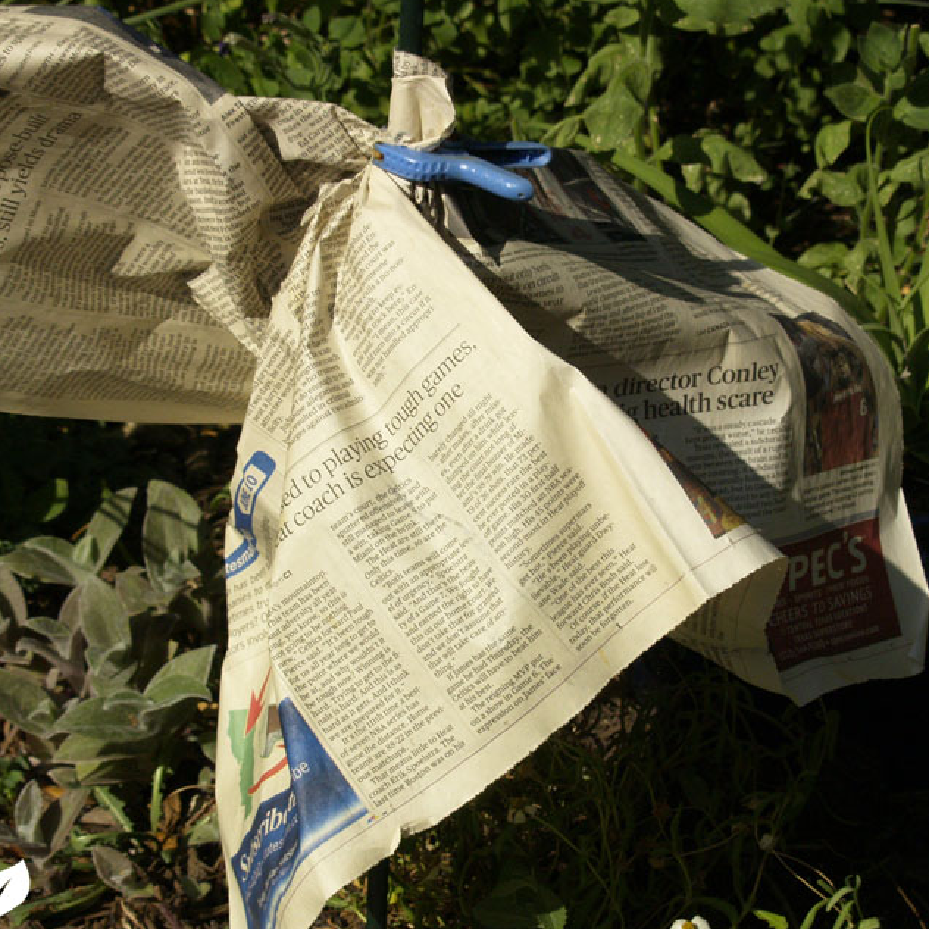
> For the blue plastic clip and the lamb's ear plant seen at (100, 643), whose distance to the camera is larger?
lamb's ear plant
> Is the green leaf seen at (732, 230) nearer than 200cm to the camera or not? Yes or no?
Yes
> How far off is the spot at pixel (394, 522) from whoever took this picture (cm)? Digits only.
70.6
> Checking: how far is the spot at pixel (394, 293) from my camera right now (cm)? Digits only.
71.7
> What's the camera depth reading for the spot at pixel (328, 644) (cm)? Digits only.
70.7
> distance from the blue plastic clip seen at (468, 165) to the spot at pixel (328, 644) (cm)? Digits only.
20.7
